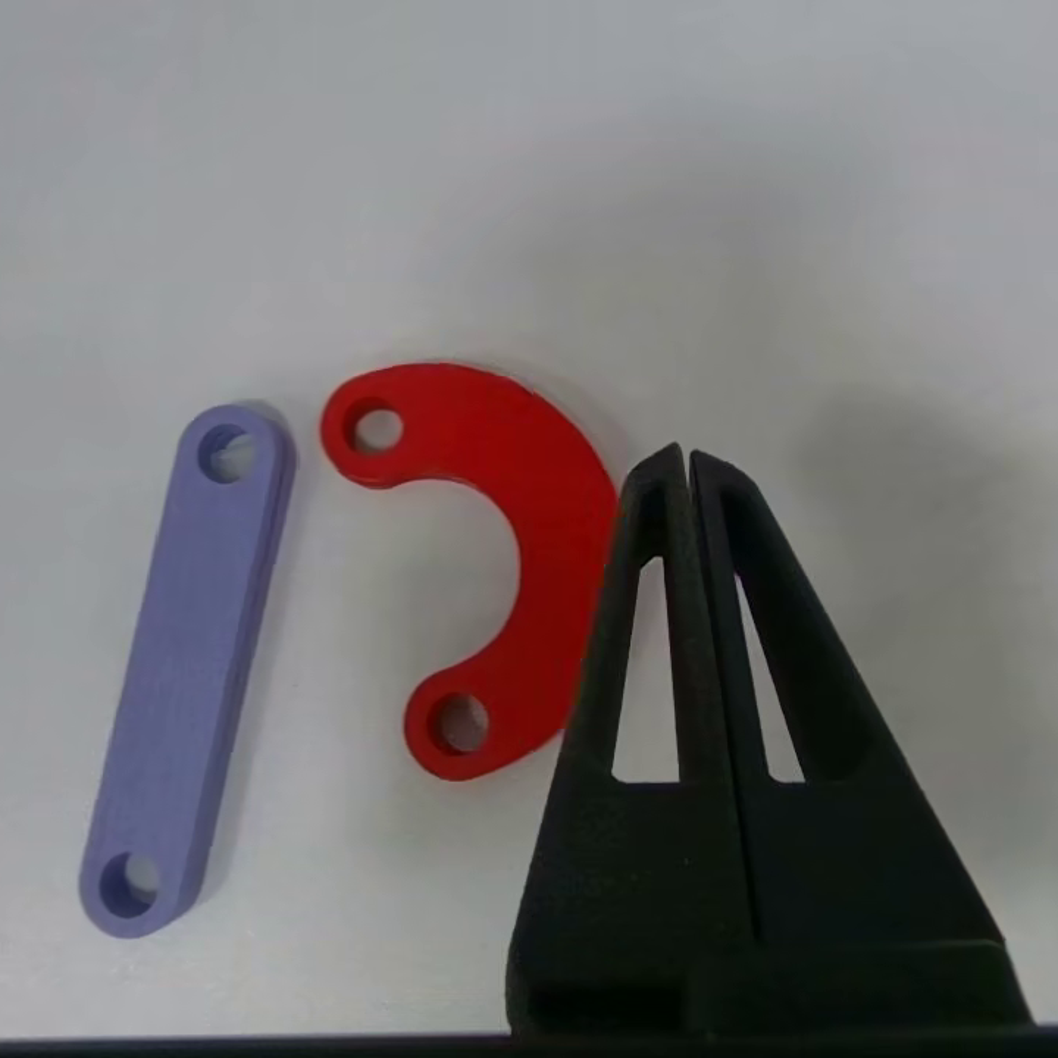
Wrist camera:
<question>distance camera the purple strip
[A] 52.2 centimeters [B] 95.8 centimeters [C] 28.4 centimeters [D] 15.5 centimeters</question>
<answer>D</answer>
<question>Tell me the width of the purple strip in the real world.
[A] 1.9 centimeters [B] 3.5 centimeters</question>
<answer>A</answer>
<question>Need the purple strip's length.
[A] 2.6 centimeters [B] 8.9 centimeters [C] 4.8 centimeters [D] 1.4 centimeters</question>
<answer>B</answer>
<question>Measure the purple strip at [188, 669] to the red curve at [562, 550], straight line.
[A] 6.4 centimeters [B] 3.7 centimeters</question>
<answer>A</answer>
<question>the depth at the red curve?
[A] 15.4 centimeters [B] 33.0 centimeters</question>
<answer>A</answer>
